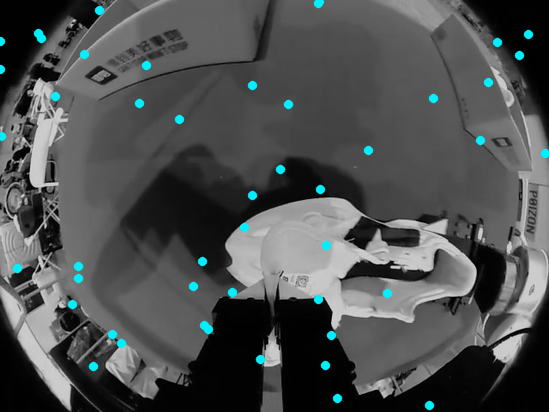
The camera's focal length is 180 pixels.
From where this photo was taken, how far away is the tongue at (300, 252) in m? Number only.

0.129

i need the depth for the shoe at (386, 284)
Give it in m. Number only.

0.169

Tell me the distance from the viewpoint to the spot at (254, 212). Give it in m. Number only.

0.213

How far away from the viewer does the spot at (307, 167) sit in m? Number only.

0.204

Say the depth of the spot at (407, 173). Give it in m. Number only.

0.197

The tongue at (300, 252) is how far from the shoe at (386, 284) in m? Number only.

0.131

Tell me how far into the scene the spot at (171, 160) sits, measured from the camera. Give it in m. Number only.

0.209

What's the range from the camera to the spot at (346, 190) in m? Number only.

0.205

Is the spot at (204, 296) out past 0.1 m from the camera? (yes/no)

Yes

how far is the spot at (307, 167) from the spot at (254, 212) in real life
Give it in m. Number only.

0.081

